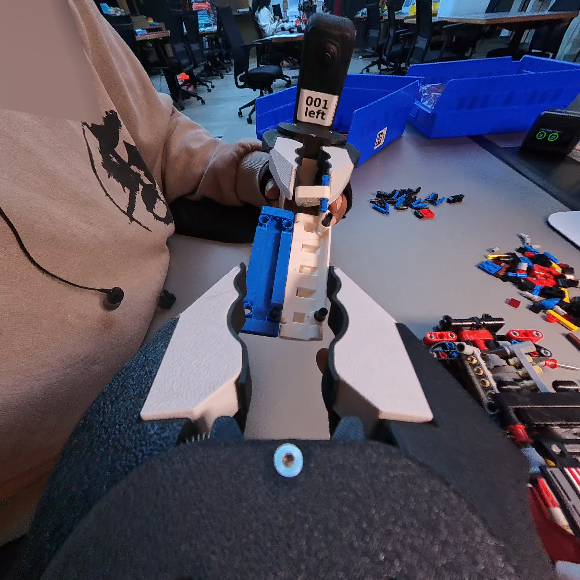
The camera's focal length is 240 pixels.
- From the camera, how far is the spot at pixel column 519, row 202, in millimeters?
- Estimated at 357 millimeters.
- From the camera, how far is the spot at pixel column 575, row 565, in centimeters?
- Roughly 9.2 centimeters.
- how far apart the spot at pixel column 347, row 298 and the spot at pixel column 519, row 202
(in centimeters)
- Best guess: 42.2 centimeters.
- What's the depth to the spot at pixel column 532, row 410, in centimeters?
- 13.2 centimeters.
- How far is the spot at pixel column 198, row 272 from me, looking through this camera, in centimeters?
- It's 30.0 centimeters away.
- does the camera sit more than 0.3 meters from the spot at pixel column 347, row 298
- No.
